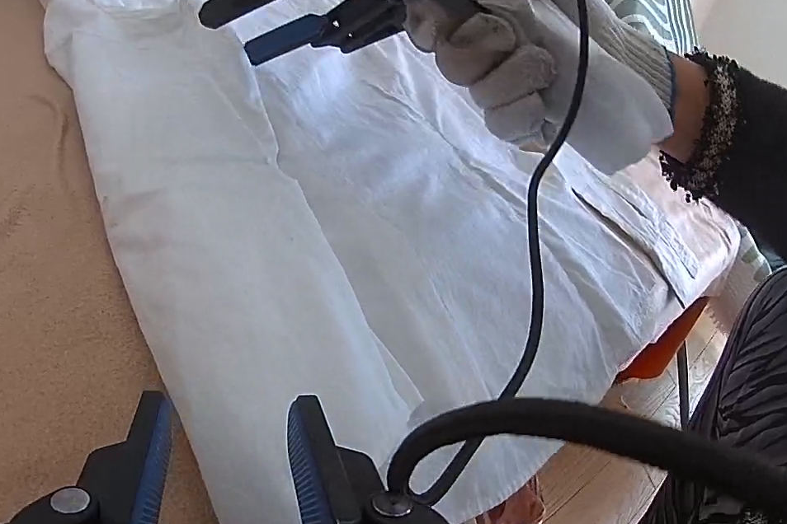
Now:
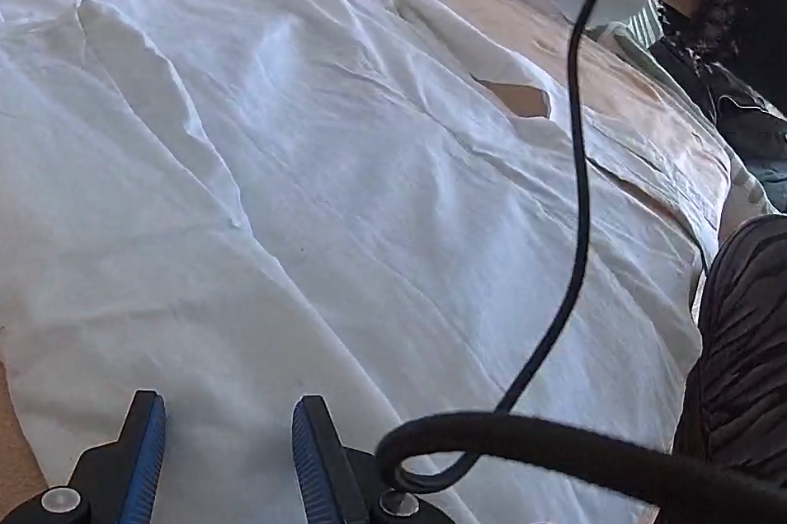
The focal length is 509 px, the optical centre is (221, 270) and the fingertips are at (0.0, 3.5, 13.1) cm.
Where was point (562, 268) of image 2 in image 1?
[519, 253]
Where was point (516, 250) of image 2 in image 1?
[483, 232]
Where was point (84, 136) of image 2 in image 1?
[178, 93]
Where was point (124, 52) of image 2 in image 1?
[212, 40]
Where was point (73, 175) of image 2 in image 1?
[170, 116]
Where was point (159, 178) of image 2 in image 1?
[227, 127]
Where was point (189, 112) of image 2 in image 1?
[252, 88]
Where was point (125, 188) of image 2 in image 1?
[205, 131]
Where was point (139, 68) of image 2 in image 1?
[221, 52]
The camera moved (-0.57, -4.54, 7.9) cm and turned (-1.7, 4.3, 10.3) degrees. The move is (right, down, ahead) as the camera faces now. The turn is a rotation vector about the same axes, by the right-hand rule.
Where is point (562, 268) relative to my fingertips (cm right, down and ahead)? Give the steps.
Match in image 1: (519, 253)
Lens distortion: too large to triangulate
Estimated depth ≈ 19.4 cm
Right of the camera ≈ 15.5 cm
Down from the camera ≈ -0.1 cm
Offset = (right, down, depth) - fingertips = (15.5, -0.1, 19.4) - (0.0, 3.5, 13.1) = (15.5, -3.6, 6.3) cm
Between the fingers? no
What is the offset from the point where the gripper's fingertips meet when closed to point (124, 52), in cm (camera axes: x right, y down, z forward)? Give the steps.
Match in image 1: (212, 40)
Lens distortion: too large to triangulate
Estimated depth ≈ 24.8 cm
Right of the camera ≈ -5.1 cm
Down from the camera ≈ -11.6 cm
Offset = (right, down, depth) - fingertips = (-5.1, -11.6, 24.8) - (0.0, 3.5, 13.1) = (-5.1, -15.1, 11.7) cm
Between the fingers? no
